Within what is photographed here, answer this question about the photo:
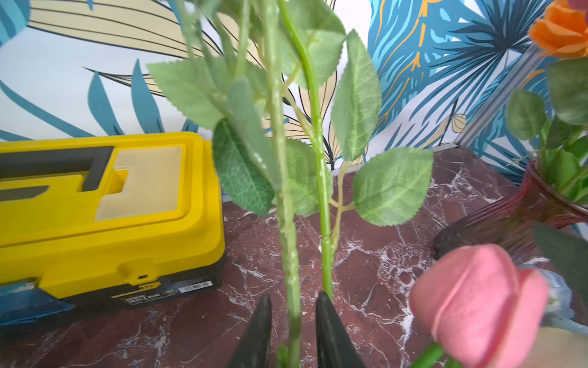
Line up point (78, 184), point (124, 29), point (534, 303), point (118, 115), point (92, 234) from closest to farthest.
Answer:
point (534, 303), point (92, 234), point (78, 184), point (124, 29), point (118, 115)

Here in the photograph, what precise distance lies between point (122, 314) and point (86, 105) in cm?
27.0

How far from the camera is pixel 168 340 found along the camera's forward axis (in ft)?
0.921

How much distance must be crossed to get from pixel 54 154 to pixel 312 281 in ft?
1.229

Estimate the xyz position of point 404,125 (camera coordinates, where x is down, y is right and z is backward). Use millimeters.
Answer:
(-149, 304, -567)

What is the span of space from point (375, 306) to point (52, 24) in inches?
20.88

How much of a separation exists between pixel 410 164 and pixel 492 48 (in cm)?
65.0

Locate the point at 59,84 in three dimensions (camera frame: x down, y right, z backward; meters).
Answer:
(-0.108, -0.275, -0.242)

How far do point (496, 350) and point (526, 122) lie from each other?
1.019 feet

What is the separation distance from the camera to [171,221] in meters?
0.196

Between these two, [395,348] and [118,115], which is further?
[395,348]

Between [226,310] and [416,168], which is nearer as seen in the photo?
[416,168]

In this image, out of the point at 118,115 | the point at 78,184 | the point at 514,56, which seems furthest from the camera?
the point at 514,56

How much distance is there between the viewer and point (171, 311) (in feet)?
0.987

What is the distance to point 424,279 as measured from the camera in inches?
3.72

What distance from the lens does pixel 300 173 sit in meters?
0.110

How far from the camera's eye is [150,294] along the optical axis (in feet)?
0.877

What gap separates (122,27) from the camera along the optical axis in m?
0.231

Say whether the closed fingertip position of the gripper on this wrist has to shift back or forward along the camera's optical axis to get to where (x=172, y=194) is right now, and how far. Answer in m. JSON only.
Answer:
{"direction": "forward", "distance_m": 0.121}

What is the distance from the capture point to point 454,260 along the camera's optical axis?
0.297ft

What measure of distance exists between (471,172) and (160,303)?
81.8cm

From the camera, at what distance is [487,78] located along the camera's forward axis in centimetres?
57.4

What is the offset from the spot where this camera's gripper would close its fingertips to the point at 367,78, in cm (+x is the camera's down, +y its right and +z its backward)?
(-10.1, 3.8, -1.2)

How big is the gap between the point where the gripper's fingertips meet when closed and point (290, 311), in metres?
0.011

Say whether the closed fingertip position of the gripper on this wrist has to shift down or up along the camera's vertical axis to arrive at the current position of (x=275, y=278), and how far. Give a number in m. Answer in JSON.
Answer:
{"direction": "down", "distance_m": 0.100}

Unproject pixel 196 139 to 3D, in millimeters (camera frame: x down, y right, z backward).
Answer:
(-54, -128, -271)

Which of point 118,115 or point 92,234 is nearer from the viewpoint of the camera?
point 92,234
